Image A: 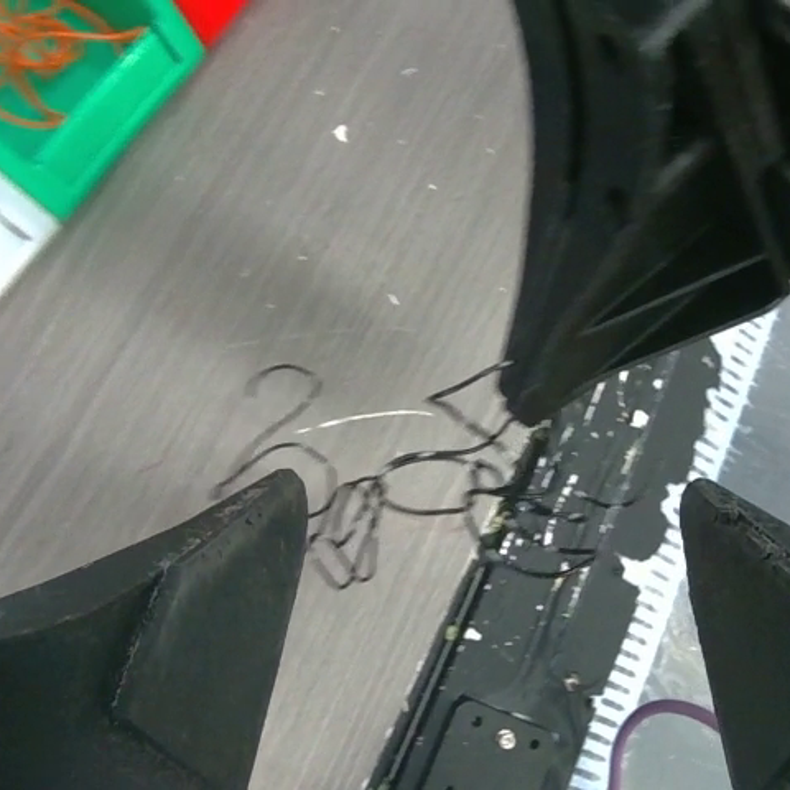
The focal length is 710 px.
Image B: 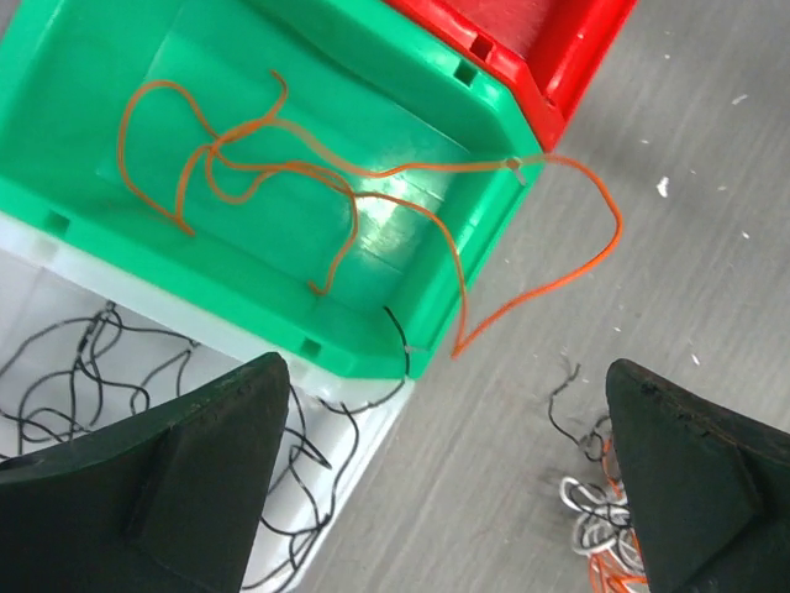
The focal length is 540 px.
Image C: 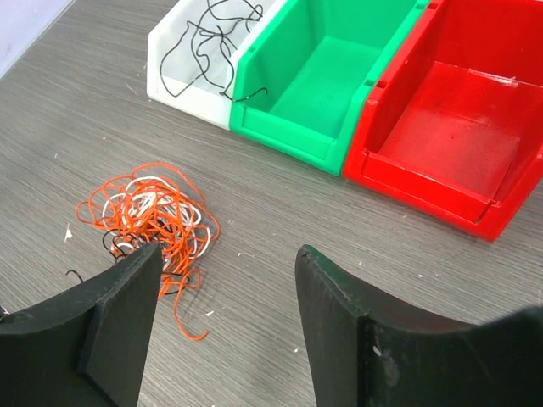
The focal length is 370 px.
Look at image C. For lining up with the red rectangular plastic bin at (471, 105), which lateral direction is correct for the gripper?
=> right
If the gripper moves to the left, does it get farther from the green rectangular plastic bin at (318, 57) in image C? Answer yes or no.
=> Yes
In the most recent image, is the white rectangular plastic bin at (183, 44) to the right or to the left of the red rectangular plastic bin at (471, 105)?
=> left
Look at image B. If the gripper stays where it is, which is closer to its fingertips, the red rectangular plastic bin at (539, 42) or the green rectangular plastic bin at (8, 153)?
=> green rectangular plastic bin
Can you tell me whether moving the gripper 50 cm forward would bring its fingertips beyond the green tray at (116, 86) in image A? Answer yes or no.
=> Yes
